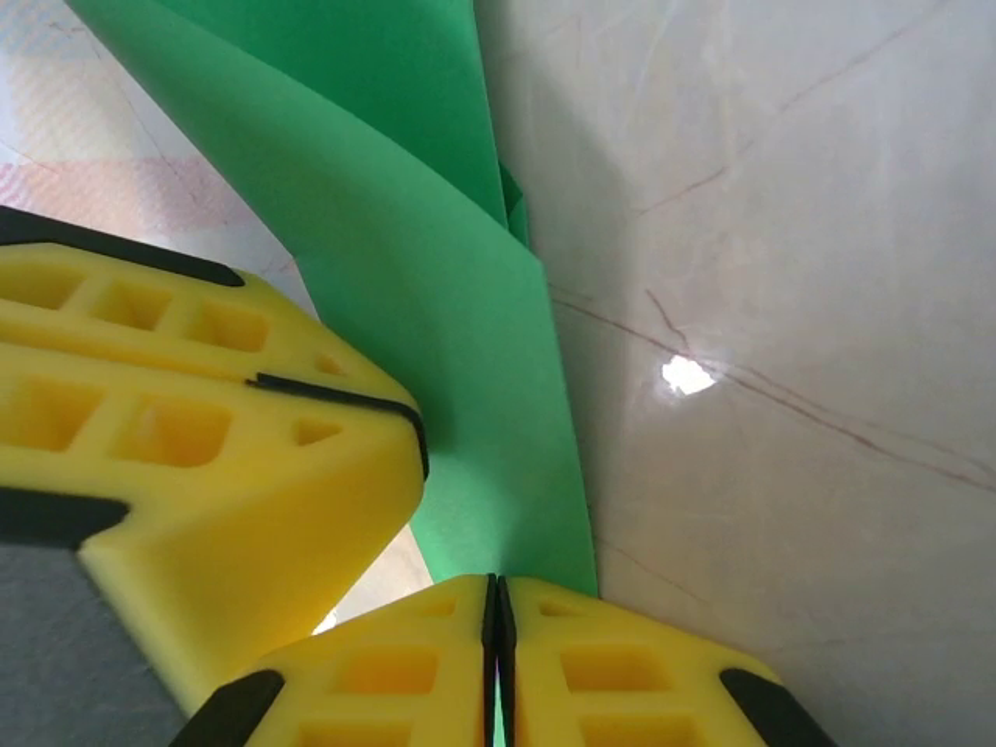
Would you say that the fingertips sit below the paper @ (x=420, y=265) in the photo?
yes
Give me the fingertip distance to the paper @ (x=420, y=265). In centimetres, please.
5.3
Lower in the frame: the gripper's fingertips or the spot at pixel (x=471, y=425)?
the gripper's fingertips
